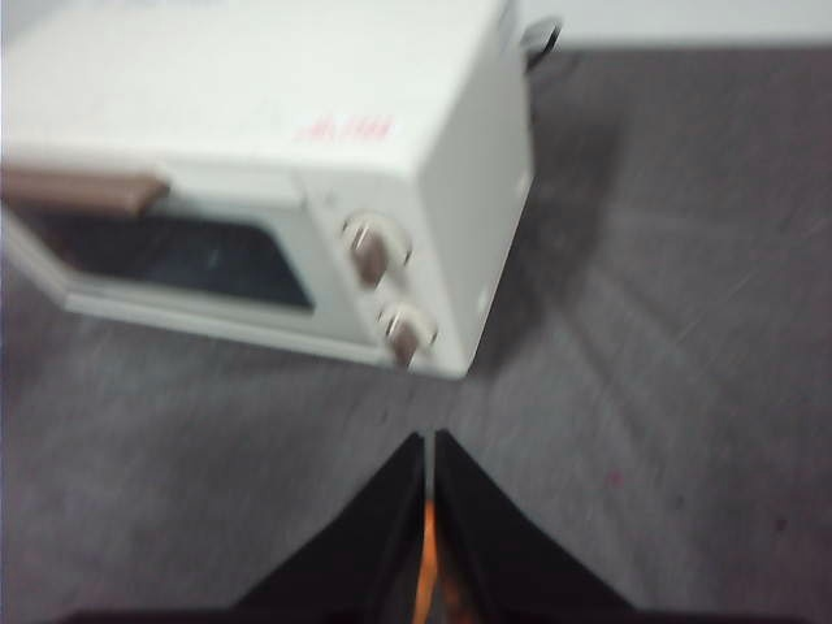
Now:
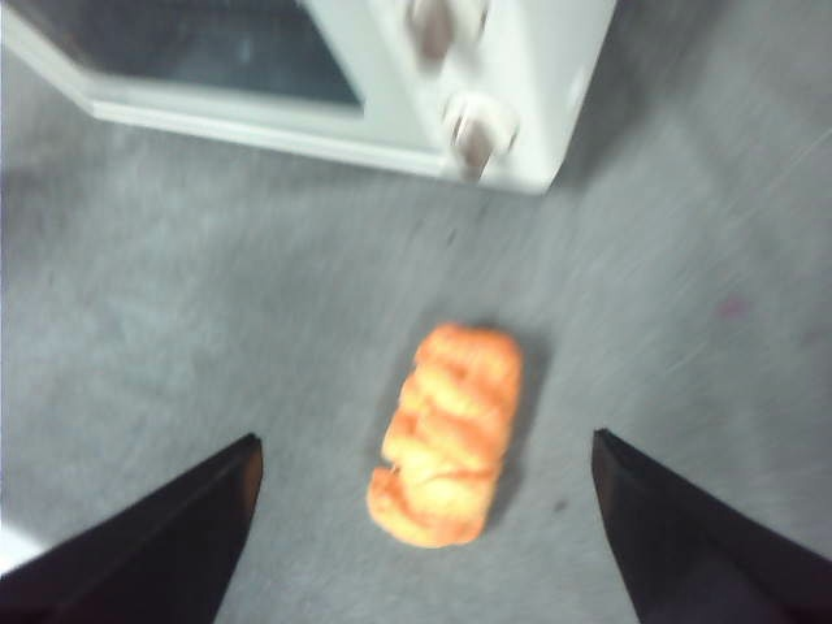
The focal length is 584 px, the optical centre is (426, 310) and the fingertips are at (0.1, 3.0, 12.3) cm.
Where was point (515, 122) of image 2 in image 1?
[435, 325]
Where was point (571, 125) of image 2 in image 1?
[481, 327]
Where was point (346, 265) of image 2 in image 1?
[288, 441]
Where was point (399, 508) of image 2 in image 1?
out of view
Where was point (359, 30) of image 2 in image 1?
[314, 255]
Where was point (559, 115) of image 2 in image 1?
[470, 319]
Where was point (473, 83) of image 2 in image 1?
[402, 297]
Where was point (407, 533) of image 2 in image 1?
out of view
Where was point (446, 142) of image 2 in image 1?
[380, 337]
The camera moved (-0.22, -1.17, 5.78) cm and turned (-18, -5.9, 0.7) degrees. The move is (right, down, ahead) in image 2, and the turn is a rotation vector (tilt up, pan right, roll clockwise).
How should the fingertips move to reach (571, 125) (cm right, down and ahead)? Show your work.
In image 1: (481, 327)
Lens distortion: small
Corrected for the turn = (481, 327) rotated by (18, 5.9, -0.7) degrees = (546, 136)
Parallax in x = 546 - 571 = -25 px
Pixels from centre = 546 - 426 = 120 px
Depth = (focal length · move right - pixels from centre · move ahead) / parallax = (584 · (-0.22) - 120 · 5.78) / (-25) = (-128.48 - 693.6) / (-25) = -822.08 / (-25) = 32.9 cm
Right of the camera = (x - centre x) · depth / focal length = (571 - 426) · 32.9 / 584 = 8.2 cm
Down from the camera = (y - centre y) · depth / focal length = (125 - 310) · 32.9 / 584 = -10.4 cm
From the fingertips = (right, down, depth) - fingertips = (8.2, -10.4, 32.9) - (0.1, 3.0, 12.3) = (8.1, -13.4, 20.6) cm
If I closed now, would that point be between the fingertips? no
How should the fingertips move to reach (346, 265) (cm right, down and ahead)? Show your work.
In image 1: (288, 441)
Lens distortion: small
Corrected for the turn = (288, 441) rotated by (18, 5.9, -0.7) degrees = (353, 256)
Parallax in y = 256 - 265 = -9 px, too small to triangulate
Depth ≈ 37.1 cm
Right of the camera = (x - centre x) · depth / focal length = (346 - 426) · 37.1 / 584 = -5.1 cm
Down from the camera = (y - centre y) · depth / focal length = (265 - 310) · 37.1 / 584 = -2.9 cm
From the fingertips = (right, down, depth) - fingertips = (-5.1, -2.9, 37.1) - (0.1, 3.0, 12.3) = (-5.2, -5.9, 24.8) cm
If I closed now, would that point be between the fingertips? no
